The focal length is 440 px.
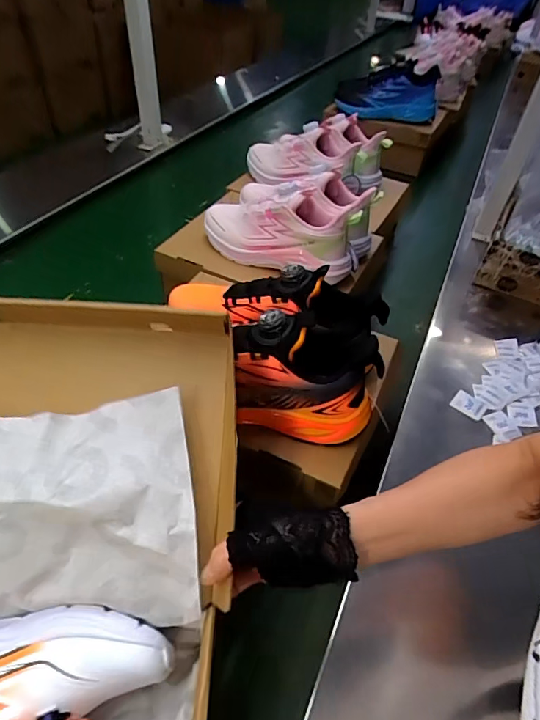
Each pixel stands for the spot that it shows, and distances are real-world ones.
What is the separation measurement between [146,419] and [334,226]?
1.287 feet

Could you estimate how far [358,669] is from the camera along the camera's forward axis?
0.60 metres

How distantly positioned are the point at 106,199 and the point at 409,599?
38.76 inches

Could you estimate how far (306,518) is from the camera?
34.4cm

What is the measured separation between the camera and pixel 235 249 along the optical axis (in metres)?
0.69

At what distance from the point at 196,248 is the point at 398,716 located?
2.331ft

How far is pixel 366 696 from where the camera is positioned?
1.912 ft

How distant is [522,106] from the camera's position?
6.363 ft

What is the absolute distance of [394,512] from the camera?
352 mm

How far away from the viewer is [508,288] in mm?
832

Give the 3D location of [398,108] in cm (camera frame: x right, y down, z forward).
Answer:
(34.7, -67.7, 119.2)

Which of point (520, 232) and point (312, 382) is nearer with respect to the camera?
point (312, 382)

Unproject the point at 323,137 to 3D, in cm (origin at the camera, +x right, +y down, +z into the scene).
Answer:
(10.0, -41.2, 81.9)

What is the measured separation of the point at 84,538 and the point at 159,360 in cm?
16.8

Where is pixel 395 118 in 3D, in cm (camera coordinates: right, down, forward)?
(34.1, -65.5, 119.9)

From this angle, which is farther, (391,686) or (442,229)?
(442,229)

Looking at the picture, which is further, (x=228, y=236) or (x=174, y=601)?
(x=228, y=236)

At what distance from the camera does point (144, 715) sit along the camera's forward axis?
1.228 ft

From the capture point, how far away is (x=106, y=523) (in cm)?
34.8

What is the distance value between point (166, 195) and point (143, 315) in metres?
0.79

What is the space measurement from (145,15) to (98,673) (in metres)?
1.17

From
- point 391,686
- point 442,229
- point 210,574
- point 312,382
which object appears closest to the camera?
point 210,574

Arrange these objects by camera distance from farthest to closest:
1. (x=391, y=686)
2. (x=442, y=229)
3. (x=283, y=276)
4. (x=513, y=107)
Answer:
1. (x=513, y=107)
2. (x=442, y=229)
3. (x=391, y=686)
4. (x=283, y=276)
